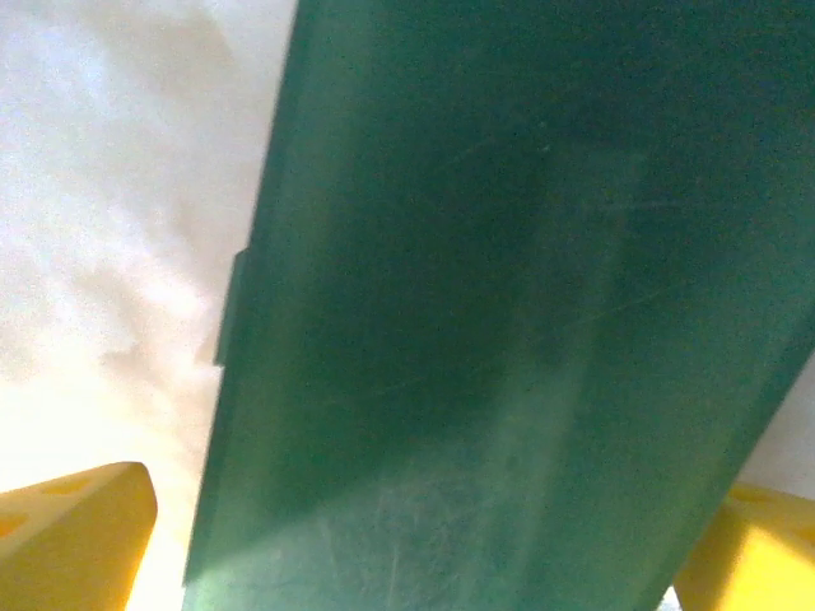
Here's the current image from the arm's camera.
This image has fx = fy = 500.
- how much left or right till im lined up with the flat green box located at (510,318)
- Just about 1.7 centimetres right.
